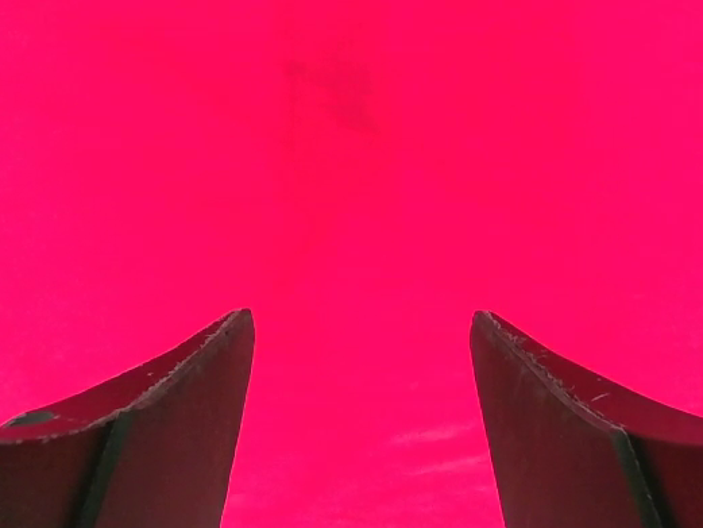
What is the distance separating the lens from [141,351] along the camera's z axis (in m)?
0.273

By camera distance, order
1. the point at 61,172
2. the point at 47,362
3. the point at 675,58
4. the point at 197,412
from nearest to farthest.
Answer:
1. the point at 197,412
2. the point at 675,58
3. the point at 61,172
4. the point at 47,362

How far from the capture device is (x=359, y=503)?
0.960ft

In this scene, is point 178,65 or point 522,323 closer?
point 178,65

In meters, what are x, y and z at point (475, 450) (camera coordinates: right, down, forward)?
(0.066, 0.099, 0.280)

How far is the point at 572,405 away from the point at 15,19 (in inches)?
10.61

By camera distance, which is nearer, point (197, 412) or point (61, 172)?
point (197, 412)

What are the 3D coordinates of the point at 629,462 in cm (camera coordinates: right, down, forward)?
(3.2, 2.3, 6.0)

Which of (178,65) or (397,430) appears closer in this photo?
(178,65)

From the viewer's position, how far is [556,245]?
9.69 inches

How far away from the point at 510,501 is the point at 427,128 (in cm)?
16.7

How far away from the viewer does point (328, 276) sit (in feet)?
0.842

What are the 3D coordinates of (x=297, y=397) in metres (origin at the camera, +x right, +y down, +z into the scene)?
(-0.028, 0.069, 0.276)

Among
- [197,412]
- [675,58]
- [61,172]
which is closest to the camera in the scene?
[197,412]

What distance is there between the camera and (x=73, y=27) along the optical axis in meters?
0.232

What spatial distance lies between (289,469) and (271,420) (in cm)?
3.1

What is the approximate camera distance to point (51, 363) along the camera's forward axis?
278 millimetres

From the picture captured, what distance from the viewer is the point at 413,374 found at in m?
0.269

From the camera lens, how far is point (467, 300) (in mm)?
256

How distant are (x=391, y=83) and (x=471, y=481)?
8.29 inches

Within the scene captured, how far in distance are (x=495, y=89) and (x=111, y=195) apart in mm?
184

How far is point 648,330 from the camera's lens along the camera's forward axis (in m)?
0.255

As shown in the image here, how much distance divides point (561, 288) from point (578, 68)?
0.101 metres
